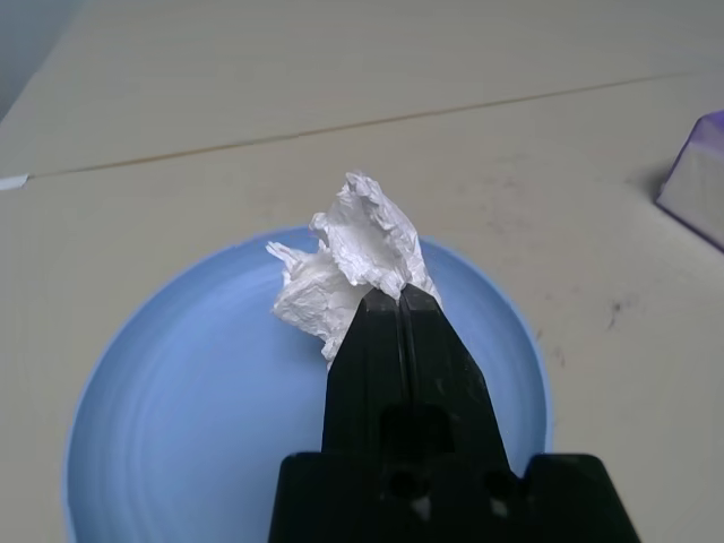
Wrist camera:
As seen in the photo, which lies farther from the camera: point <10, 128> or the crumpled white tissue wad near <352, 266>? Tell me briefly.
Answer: Point <10, 128> is more distant.
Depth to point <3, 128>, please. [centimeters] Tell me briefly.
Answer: Roughly 43.5 centimeters.
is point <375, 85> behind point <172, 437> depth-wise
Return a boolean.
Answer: True
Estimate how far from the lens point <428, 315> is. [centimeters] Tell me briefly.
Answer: Depth: 10.6 centimeters.
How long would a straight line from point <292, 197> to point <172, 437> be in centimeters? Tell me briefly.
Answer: Approximately 18.9 centimeters.
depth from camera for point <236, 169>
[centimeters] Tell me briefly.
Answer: 35.9 centimeters or so.
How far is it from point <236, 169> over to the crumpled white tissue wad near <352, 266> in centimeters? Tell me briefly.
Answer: It comes to 25.9 centimeters.
